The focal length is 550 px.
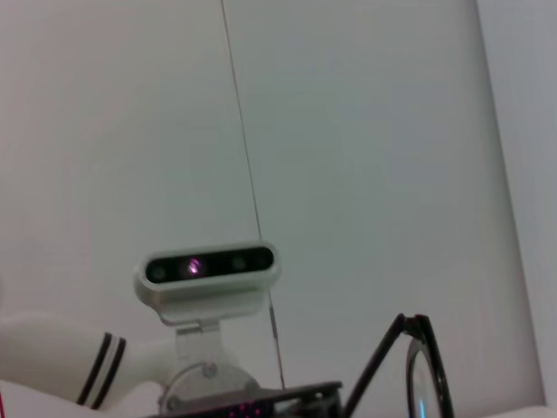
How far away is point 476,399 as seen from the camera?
0.795 m

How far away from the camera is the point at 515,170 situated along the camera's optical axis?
30.70 inches

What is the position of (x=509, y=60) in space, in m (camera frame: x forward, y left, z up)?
(0.751, -0.315, 0.203)

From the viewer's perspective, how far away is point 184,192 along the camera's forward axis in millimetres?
737

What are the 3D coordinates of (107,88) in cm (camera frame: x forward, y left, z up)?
(71.9, 22.3, 15.7)

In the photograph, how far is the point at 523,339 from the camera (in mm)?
807

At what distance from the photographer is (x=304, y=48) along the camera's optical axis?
2.482ft

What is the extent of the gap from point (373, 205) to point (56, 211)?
42.6 cm

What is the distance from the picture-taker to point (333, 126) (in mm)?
765

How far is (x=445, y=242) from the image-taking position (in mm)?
792

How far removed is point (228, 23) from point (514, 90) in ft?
1.310

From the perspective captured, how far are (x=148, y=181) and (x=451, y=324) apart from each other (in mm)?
471

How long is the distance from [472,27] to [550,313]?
419 mm

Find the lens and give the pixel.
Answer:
[420,374]

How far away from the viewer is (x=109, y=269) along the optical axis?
2.377 feet
